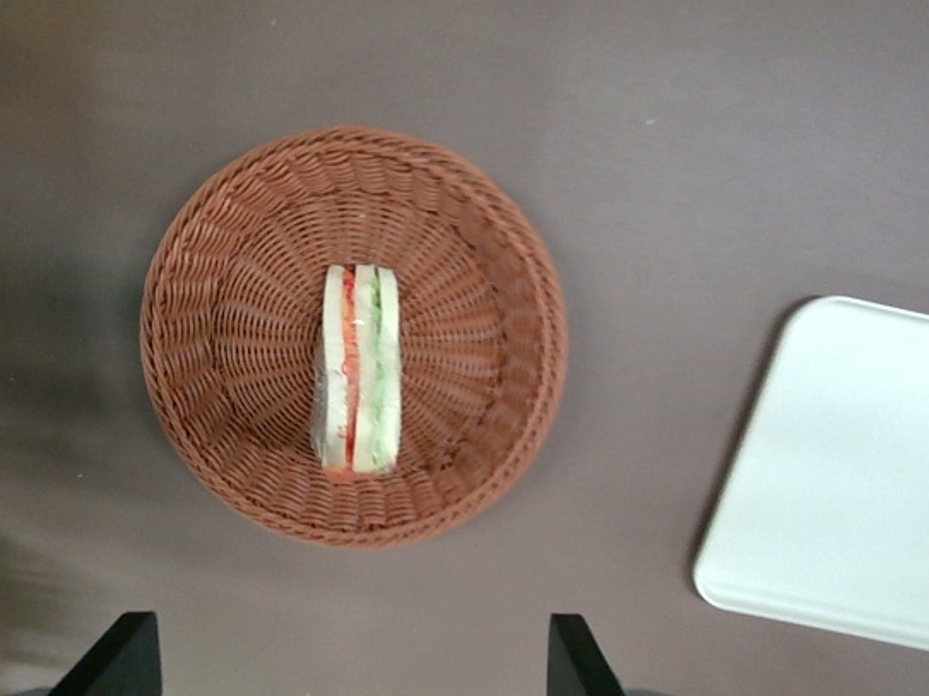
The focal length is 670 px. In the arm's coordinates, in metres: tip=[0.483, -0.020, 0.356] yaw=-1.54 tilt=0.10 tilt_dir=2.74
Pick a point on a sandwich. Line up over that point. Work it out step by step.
Sandwich: pixel (356, 373)
Spot straight below the gripper: (409, 361)
Offset right in the image ≈ -0.032 m
Offset up in the image ≈ 0.006 m
Image right, in the arm's axes = (cos(yaw), sin(yaw)) = (cos(-1.54), sin(-1.54)) = (0.031, -1.000)
Image up, in the arm's axes = (-sin(yaw), cos(yaw)) = (1.000, 0.031)
Move = offset right × image right + offset up × image up = -0.032 × (0.031, -1.000) + 0.006 × (1.000, 0.031) = (0.005, 0.032) m
New position = tip + move = (0.483, -0.020) + (0.005, 0.032) = (0.488, 0.012) m
Length of the move = √(0.005² + 0.032²) = 0.032 m
Lined up already (within 0.02 m)? 0.032 ≥ 0.02, so no
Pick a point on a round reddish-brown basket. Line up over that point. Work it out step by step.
Round reddish-brown basket: pixel (199, 300)
Spot straight below the gripper: (409, 361)
Offset right in the image ≈ -0.153 m
Offset up in the image ≈ 0.048 m
Image right, in the arm's axes = (cos(yaw), sin(yaw)) = (cos(-1.54), sin(-1.54)) = (0.031, -1.000)
Image up, in the arm's axes = (-sin(yaw), cos(yaw)) = (1.000, 0.031)
Move = offset right × image right + offset up × image up = -0.153 × (0.031, -1.000) + 0.048 × (1.000, 0.031) = (0.043, 0.154) m
New position = tip + move = (0.483, -0.020) + (0.043, 0.154) = (0.526, 0.134) m
Length of the move = √(0.043² + 0.154²) = 0.160 m
Lined up already (within 0.02 m)? 0.160 ≥ 0.02, so no
